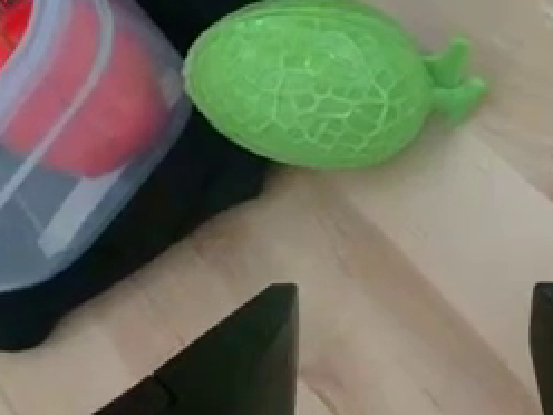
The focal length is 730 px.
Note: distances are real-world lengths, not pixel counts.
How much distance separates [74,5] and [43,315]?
13.4 centimetres

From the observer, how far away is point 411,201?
0.713 feet

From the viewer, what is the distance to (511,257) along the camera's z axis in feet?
0.661

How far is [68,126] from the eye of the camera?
199mm

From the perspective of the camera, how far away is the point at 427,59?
7.95 inches

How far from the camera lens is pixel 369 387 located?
0.217m

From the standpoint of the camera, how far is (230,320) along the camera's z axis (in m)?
0.091

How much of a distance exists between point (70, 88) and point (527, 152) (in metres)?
0.125

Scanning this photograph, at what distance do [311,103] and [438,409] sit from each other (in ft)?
0.310

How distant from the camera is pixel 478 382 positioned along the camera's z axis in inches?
7.93

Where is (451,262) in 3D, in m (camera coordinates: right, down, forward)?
(0.052, 0.016, 0.209)

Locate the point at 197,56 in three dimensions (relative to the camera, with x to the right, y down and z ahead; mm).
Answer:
(-21, -42, 205)

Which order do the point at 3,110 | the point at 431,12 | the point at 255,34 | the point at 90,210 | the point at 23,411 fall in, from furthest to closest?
the point at 23,411 > the point at 90,210 > the point at 431,12 > the point at 255,34 > the point at 3,110

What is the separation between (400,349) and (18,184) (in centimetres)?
11.6

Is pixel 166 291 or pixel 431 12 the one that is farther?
pixel 166 291

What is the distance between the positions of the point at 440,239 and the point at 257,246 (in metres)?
0.062

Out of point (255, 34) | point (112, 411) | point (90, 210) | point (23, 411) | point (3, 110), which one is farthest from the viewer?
point (23, 411)

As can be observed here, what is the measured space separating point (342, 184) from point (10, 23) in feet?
0.358

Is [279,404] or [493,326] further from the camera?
[493,326]

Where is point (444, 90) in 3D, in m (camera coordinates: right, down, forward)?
(0.049, -0.034, 0.204)

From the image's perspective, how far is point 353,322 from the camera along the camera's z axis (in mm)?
222

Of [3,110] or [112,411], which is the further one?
[3,110]

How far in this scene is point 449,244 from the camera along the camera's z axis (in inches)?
8.28
